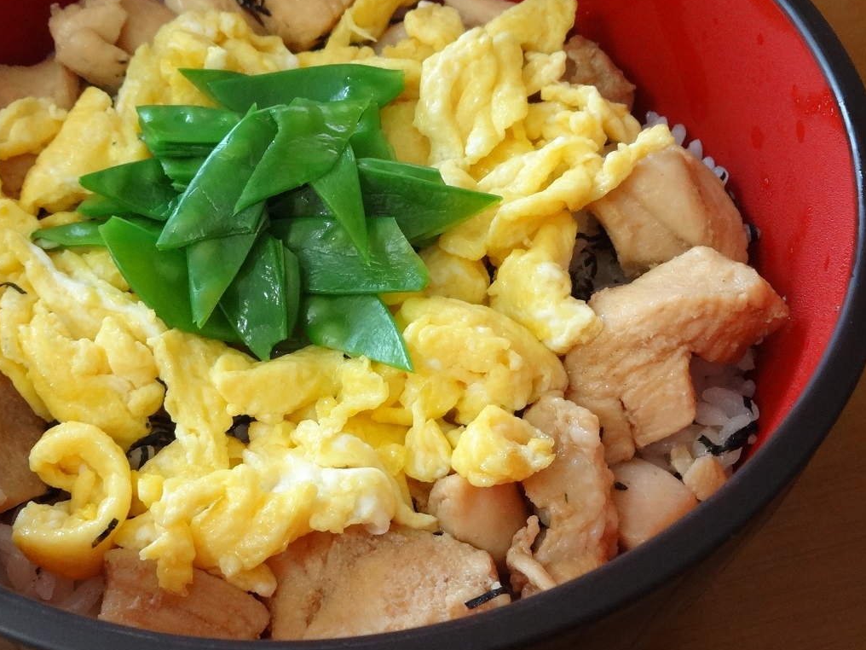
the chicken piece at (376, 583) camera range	0.20 m
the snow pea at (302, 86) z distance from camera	0.26 m
